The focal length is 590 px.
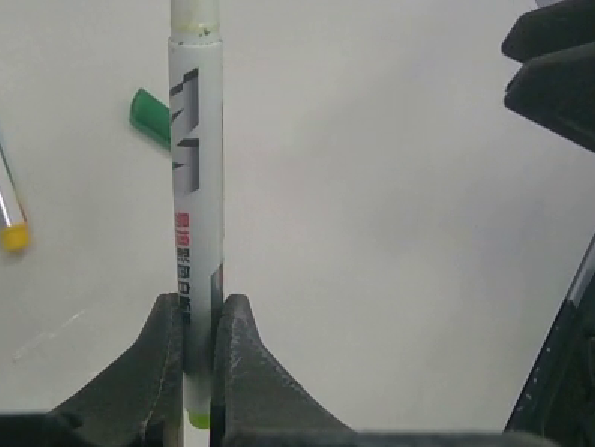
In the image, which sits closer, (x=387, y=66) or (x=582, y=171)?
(x=387, y=66)

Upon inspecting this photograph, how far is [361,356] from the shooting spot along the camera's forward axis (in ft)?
0.994

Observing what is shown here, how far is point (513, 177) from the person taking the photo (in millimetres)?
460

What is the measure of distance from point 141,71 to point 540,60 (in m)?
0.166

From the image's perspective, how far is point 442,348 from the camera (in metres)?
0.351

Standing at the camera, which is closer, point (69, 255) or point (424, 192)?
point (69, 255)

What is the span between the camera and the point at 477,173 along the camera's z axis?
1.392ft

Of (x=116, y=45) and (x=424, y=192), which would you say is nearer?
(x=116, y=45)

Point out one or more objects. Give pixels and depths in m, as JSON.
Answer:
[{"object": "green pen", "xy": [197, 144], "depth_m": 0.106}]

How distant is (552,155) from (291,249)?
32.6 centimetres

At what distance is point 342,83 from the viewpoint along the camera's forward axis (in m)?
0.342

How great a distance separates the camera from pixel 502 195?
0.442 metres

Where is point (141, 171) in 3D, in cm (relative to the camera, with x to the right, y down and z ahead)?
(-6.5, -2.1, 23.7)

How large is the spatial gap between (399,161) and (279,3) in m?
0.118

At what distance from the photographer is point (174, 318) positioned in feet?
0.394

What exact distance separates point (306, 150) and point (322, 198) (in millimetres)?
27

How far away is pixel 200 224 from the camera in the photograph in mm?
114

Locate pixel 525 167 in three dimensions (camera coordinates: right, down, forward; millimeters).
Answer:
(179, -45, 478)
